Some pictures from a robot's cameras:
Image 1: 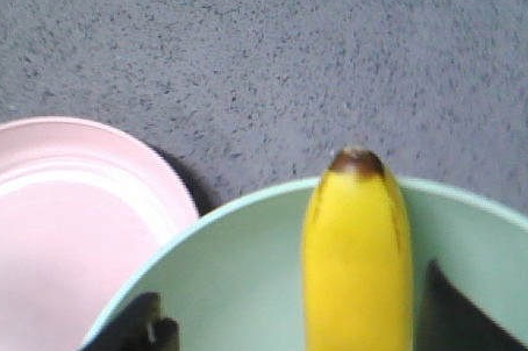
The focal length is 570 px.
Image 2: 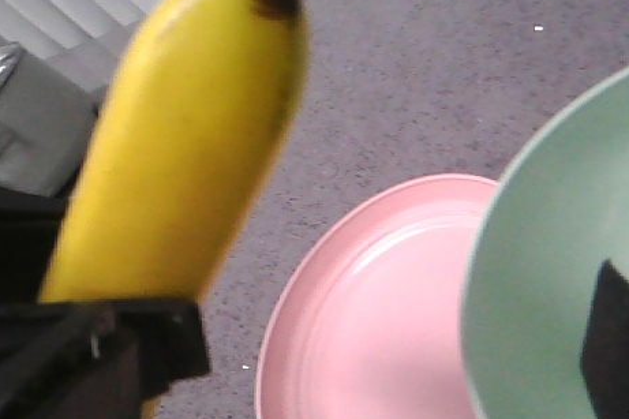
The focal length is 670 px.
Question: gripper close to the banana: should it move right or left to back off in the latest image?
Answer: right

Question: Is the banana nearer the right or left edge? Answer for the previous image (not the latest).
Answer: right

